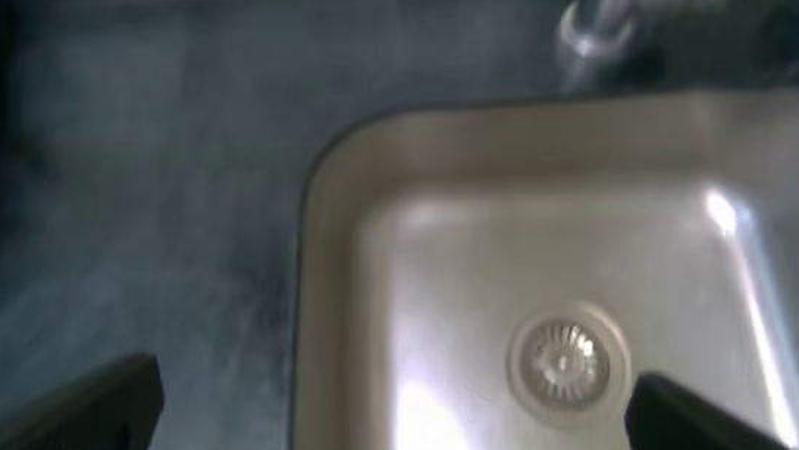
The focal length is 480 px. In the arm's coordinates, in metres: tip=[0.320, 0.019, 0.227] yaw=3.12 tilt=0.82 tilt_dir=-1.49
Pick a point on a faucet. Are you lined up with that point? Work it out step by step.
Faucet: at (605, 9)
Spot straight below the gripper: (434, 384)
Offset right in the picture ≈ 0.121 m
Offset up in the picture ≈ 0.248 m
Picture right, in the arm's axes = (cos(yaw), sin(yaw)) = (cos(3.12), sin(3.12)) = (-1.000, 0.022)
Picture up, in the arm's axes = (-sin(yaw), cos(yaw)) = (-0.022, -1.000)
Move = offset right * picture right + offset up * picture up = 0.121 * (-1.000, 0.022) + 0.248 * (-0.022, -1.000) = (-0.126, -0.245) m
Target = tip + move = (0.320, 0.019) + (-0.126, -0.245) = (0.194, -0.226) m
Length of the move = sqrt((-0.126)^2 + (-0.245)^2) = 0.276 m
Lined up (within 0.02 m)? 0.276 >= 0.02, so no
